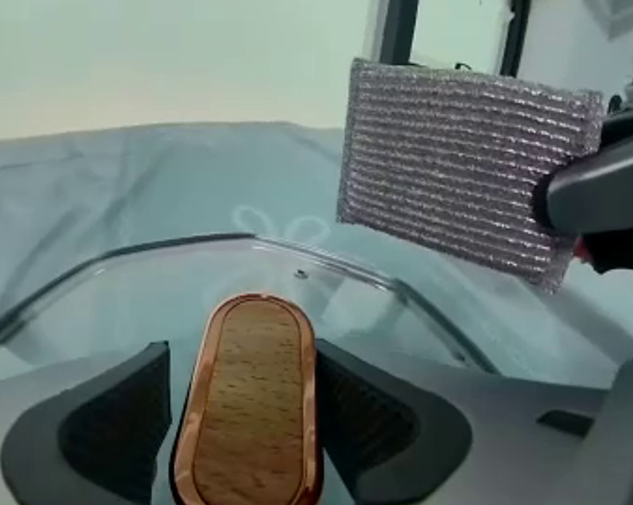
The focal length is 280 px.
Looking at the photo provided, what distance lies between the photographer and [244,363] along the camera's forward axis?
0.09 meters

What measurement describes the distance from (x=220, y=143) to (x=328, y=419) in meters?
0.44

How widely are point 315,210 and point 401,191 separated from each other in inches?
6.53

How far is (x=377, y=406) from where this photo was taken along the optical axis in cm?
7.1

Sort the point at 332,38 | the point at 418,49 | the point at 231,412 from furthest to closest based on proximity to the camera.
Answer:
the point at 418,49
the point at 332,38
the point at 231,412

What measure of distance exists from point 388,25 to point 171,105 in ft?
2.61

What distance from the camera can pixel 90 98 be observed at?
561 millimetres

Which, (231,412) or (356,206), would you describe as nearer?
(231,412)

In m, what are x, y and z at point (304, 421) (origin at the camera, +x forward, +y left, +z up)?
(0.076, 0.002, -0.047)

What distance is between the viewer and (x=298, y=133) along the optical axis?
1.763 feet

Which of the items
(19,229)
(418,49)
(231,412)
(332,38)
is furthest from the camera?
(418,49)

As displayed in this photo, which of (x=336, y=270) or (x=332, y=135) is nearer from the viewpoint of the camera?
(x=336, y=270)

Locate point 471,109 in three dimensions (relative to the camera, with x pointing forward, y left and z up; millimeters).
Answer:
(116, -73, 61)

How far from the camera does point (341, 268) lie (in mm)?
239

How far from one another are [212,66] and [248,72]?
117 mm

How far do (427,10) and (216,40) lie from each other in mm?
828

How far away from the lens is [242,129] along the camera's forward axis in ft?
1.65

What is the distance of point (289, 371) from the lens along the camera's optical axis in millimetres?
87

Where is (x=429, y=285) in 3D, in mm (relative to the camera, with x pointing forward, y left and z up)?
(242, -94, -28)

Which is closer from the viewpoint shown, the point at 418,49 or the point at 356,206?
the point at 356,206

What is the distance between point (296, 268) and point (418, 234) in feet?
0.34

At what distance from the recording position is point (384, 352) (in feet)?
0.59

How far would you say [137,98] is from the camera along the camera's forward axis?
63.4cm
